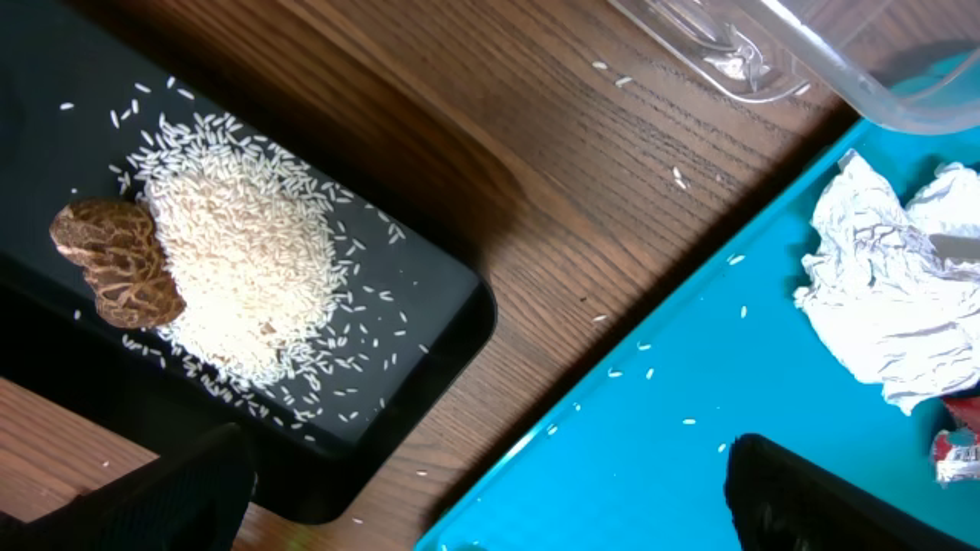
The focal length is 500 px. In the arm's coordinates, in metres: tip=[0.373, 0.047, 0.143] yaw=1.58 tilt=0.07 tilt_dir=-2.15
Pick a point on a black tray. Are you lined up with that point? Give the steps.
Black tray: at (66, 63)
Spot straight below the gripper: (509, 220)
Offset right in the image ≈ -0.193 m
Offset up in the image ≈ 0.067 m
Image right, in the arm's axes = (cos(yaw), sin(yaw)) = (cos(1.58), sin(1.58)) = (-0.009, 1.000)
Image up, in the arm's axes = (-sin(yaw), cos(yaw)) = (-1.000, -0.009)
Move = offset right × image right + offset up × image up = -0.193 × (-0.009, 1.000) + 0.067 × (-1.000, -0.009) = (-0.065, -0.194) m
New position = tip + move = (0.373, 0.047) + (-0.065, -0.194) = (0.308, -0.147) m
Distance to move = √((-0.065)² + (-0.194)²) = 0.205 m
Lined up (within 0.02 m)? 0.205 ≥ 0.02, so no
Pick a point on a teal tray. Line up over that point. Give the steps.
Teal tray: at (607, 481)
Spot straight below the gripper: (509, 220)
Offset right in the image ≈ 0.061 m
Offset up in the image ≈ -0.159 m
Image right, in the arm's axes = (cos(yaw), sin(yaw)) = (cos(1.58), sin(1.58)) = (-0.009, 1.000)
Image up, in the arm's axes = (-sin(yaw), cos(yaw)) = (-1.000, -0.009)
Move = offset right × image right + offset up × image up = 0.061 × (-0.009, 1.000) + (-0.159) × (-1.000, -0.009) = (0.158, 0.062) m
New position = tip + move = (0.373, 0.047) + (0.158, 0.062) = (0.531, 0.109) m
Distance to move = √(0.158² + 0.062²) = 0.170 m
Lined up to begin with (within 0.02 m)? 0.170 ≥ 0.02, so no
